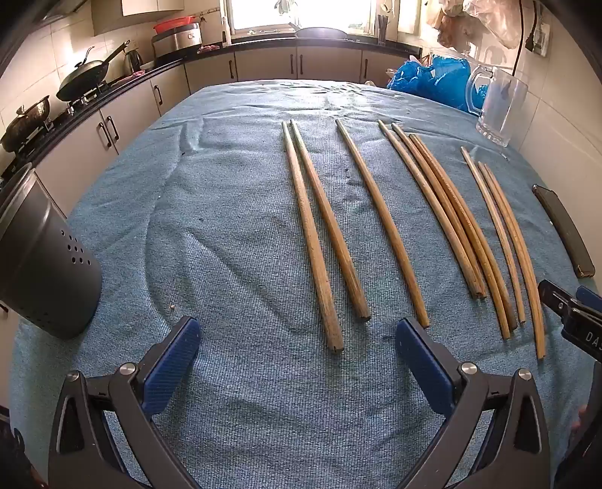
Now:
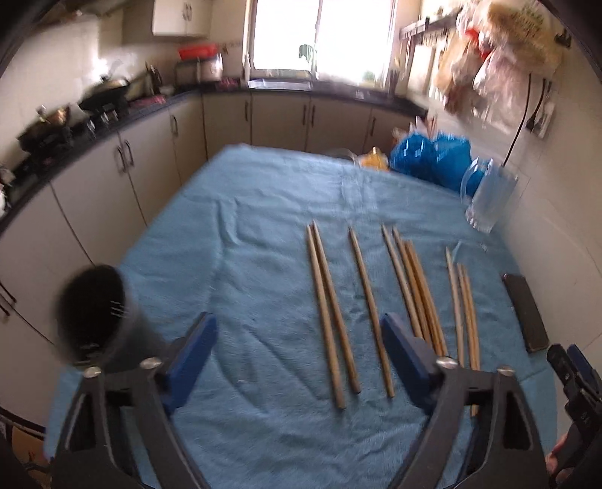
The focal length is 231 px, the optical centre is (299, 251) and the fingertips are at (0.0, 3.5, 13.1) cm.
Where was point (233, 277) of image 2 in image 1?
[185, 180]
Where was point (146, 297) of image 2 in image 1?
[90, 225]
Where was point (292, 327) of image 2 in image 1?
[255, 223]
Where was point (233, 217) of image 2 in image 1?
[197, 132]
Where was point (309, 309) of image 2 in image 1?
[280, 200]
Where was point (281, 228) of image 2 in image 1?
[252, 130]
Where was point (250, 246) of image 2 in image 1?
[212, 149]
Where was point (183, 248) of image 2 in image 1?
[137, 169]
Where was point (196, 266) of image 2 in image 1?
[147, 181]
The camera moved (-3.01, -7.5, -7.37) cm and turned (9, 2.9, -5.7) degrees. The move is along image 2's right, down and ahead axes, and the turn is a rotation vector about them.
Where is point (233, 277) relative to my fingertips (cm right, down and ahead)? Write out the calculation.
Same point in image 1: (185, 180)
Lens distortion: too large to triangulate
Estimated depth ≈ 26.0 cm
Right of the camera ≈ -7.6 cm
Down from the camera ≈ 3.1 cm
Offset = (right, down, depth) − fingertips = (-7.6, 3.1, 26.0) − (0.0, 3.5, 13.1) = (-7.6, -0.4, 12.9) cm
Between the fingers? no
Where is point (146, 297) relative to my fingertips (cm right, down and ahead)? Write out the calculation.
Same point in image 1: (90, 225)
Lens distortion: too large to triangulate
Estimated depth ≈ 22.1 cm
Right of the camera ≈ -17.6 cm
Down from the camera ≈ 5.4 cm
Offset = (right, down, depth) − fingertips = (-17.6, 5.4, 22.1) − (0.0, 3.5, 13.1) = (-17.6, 1.9, 9.0) cm
Between the fingers? no
